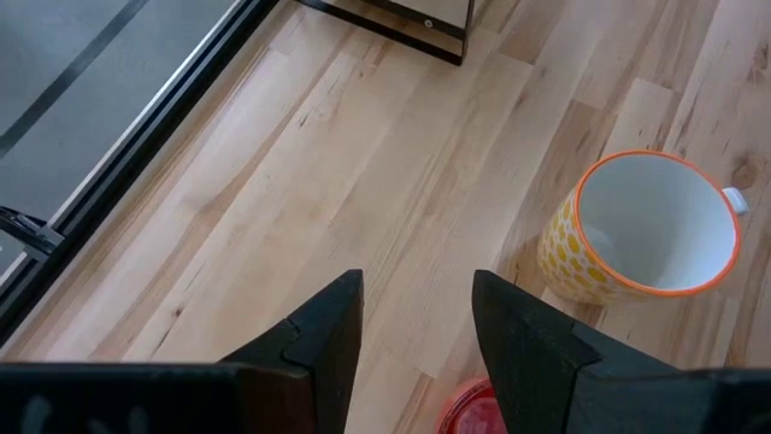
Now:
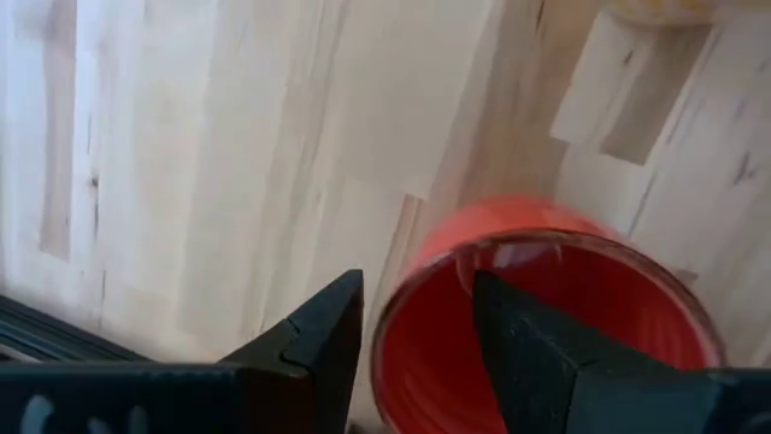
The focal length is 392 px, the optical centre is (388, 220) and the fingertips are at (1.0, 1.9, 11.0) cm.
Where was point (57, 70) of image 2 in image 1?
[194, 232]
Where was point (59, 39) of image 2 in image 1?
[208, 215]
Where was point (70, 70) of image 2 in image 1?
[204, 236]
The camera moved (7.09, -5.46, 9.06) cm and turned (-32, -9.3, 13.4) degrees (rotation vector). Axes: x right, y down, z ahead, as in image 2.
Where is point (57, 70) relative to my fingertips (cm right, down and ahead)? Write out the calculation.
In image 1: (194, 232)
Lens distortion: small
Without the rotation = (194, 232) rotated by (32, 9.3, -13.4) degrees = (233, 44)
Parallax in x = 233 − 57 = 176 px
Pixels from centre = 233 − 388 = -155 px
Depth = (focal length × move right − pixels from centre × move ahead) ÷ parallax = (392 × 7.09 − (-155) × 9.06) ÷ 176 = (2779.28 − (-1404.3)) ÷ 176 = 4183.58 ÷ 176 = 23.8 cm
Right of the camera ≈ -20.4 cm
Down from the camera ≈ -9.3 cm
From the fingertips = (right, down, depth) − fingertips = (-20.4, -9.3, 23.8) − (1.0, 1.9, 11.0) = (-21.4, -11.2, 12.8) cm
Would the fingertips close on that exact spot? no
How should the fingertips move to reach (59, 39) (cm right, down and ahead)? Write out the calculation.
In image 1: (208, 215)
Lens distortion: small
Without the rotation = (208, 215) rotated by (32, 9.3, -13.4) degrees = (238, 21)
Parallax in x = 238 − 59 = 179 px
Pixels from centre = 238 − 388 = -150 px
Depth = (focal length × move right − pixels from centre × move ahead) ÷ parallax = (392 × 7.09 − (-150) × 9.06) ÷ 179 = (2779.28 − (-1359)) ÷ 179 = 4138.28 ÷ 179 = 23.1 cm
Right of the camera ≈ -19.6 cm
Down from the camera ≈ -10.8 cm
From the fingertips = (right, down, depth) − fingertips = (-19.6, -10.8, 23.1) − (1.0, 1.9, 11.0) = (-20.6, -12.7, 12.1) cm
Would the fingertips close on that exact spot? no
